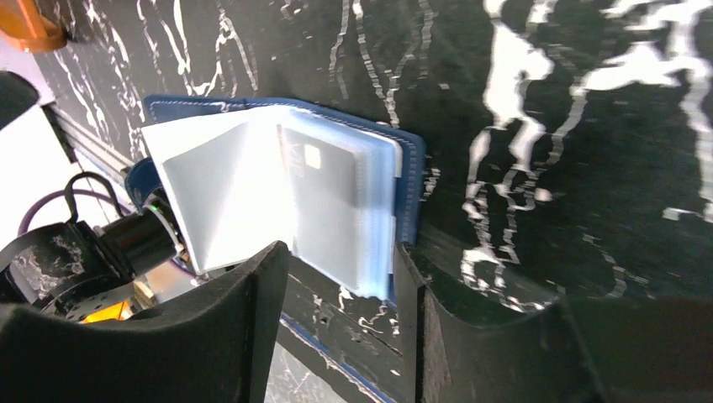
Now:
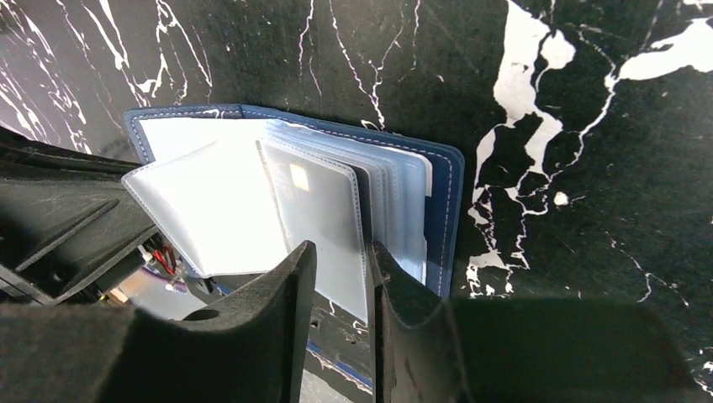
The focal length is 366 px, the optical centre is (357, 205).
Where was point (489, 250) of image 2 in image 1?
[481, 244]
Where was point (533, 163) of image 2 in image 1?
[516, 161]
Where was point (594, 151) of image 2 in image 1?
[570, 152]
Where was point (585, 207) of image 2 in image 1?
[563, 203]
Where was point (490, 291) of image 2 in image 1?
[483, 286]
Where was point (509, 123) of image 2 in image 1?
[499, 126]
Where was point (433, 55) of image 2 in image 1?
[438, 67]
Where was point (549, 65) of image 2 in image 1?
[529, 77]
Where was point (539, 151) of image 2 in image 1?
[525, 151]
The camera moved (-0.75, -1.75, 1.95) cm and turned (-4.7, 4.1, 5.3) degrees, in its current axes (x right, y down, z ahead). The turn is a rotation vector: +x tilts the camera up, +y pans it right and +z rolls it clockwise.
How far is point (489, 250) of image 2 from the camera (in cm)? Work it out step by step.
Same point in image 1: (481, 244)
Lens distortion: small
Without the rotation = (481, 244) rotated by (4.7, -4.1, -5.3) degrees = (454, 203)
Disparity in y = 203 - 250 = -47 px
Pixels from centre = 203 - 205 = -2 px
Depth = (focal length * move down - pixels from centre * move ahead) / disparity = (366 * (-1.75) - (-2) * 1.95) / (-47) = (-640.5 - (-3.9)) / (-47) = -636.6 / (-47) = 13.5 cm
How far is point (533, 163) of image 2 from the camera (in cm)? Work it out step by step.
Same point in image 1: (516, 161)
Lens distortion: small
Without the rotation = (516, 161) rotated by (4.7, -4.1, -5.3) degrees = (482, 119)
Disparity in x = 482 - 533 = -51 px
Pixels from centre = 482 - 357 = 125 px
Depth = (focal length * move right - pixels from centre * move ahead) / disparity = (366 * (-0.75) - 125 * 1.95) / (-51) = (-274.5 - 243.75) / (-51) = -518.25 / (-51) = 10.2 cm
